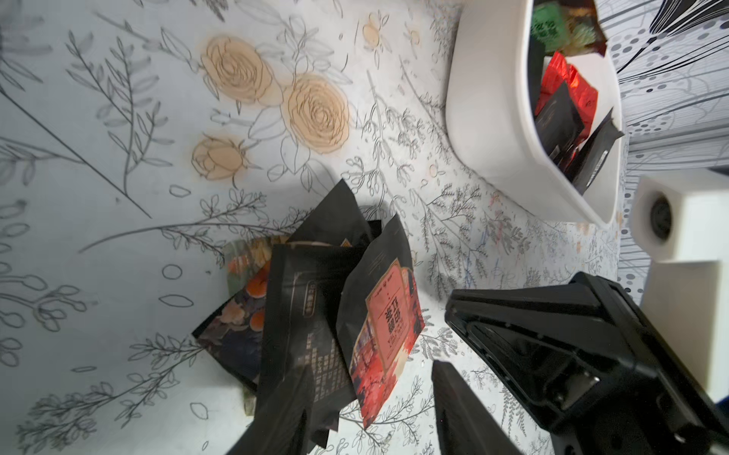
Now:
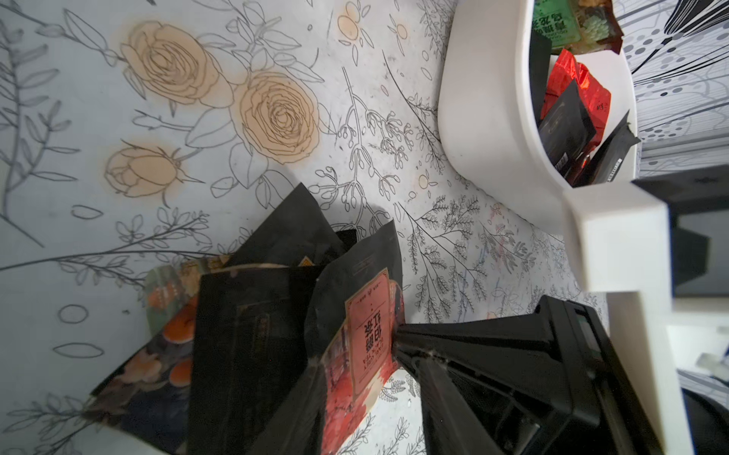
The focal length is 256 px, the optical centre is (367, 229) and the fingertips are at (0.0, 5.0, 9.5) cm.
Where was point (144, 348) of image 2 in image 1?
[232, 299]
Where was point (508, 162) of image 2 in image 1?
[508, 153]
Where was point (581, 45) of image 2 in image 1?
[571, 49]
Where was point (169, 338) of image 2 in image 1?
[250, 292]
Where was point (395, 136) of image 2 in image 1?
[410, 130]
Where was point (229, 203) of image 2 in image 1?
[281, 186]
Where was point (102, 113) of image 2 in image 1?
[189, 112]
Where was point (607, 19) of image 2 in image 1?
[593, 26]
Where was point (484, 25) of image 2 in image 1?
[487, 33]
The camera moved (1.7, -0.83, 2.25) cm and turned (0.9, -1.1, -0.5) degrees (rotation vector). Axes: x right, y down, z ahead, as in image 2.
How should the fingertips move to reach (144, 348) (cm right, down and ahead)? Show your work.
Match in image 1: (232, 299)
Lens distortion: small
Corrected for the turn = (232, 299) rotated by (-0.9, 1.1, 0.5) degrees = (237, 301)
Shift in x = 237 - 144 = 93 px
Pixels from centre = 237 - 367 = -130 px
Depth = (focal length · move right - pixels from centre · move ahead) / shift = (256 · 1.7 - (-130) · 2.25) / 93 = (435.2 - (-292.5)) / 93 = 727.7 / 93 = 7.8 cm
Right of the camera ≈ -6.9 cm
Down from the camera ≈ 3.4 cm
From the fingertips = (right, down, depth) - fingertips = (-6.9, 3.4, 7.8) - (0.0, 5.0, 9.5) = (-6.9, -1.6, -1.7) cm
Between the fingers? no
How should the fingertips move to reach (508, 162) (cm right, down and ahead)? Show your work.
Match in image 1: (508, 153)
Lens distortion: small
Corrected for the turn = (508, 153) rotated by (-0.9, 1.1, 0.5) degrees = (514, 158)
Shift in x = 514 - 508 = 6 px, too small to triangulate
Estimated depth ≈ 14.8 cm
Right of the camera ≈ 8.1 cm
Down from the camera ≈ -3.6 cm
From the fingertips = (right, down, depth) - fingertips = (8.1, -3.6, 14.8) - (0.0, 5.0, 9.5) = (8.1, -8.6, 5.3) cm
Between the fingers? no
